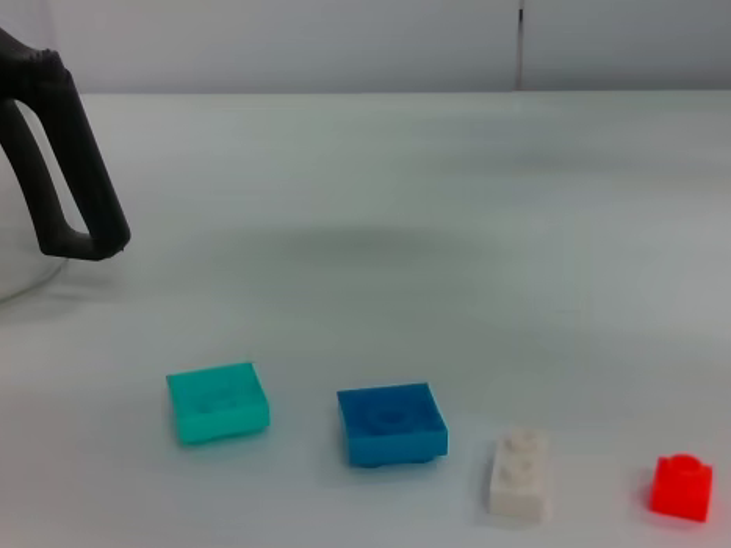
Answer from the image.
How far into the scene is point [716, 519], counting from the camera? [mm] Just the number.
283
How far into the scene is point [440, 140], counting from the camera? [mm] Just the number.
650
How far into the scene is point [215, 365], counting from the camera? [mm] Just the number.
373
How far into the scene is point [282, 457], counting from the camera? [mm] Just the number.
314
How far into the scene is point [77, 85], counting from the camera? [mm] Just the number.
825
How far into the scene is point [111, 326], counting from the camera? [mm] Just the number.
407
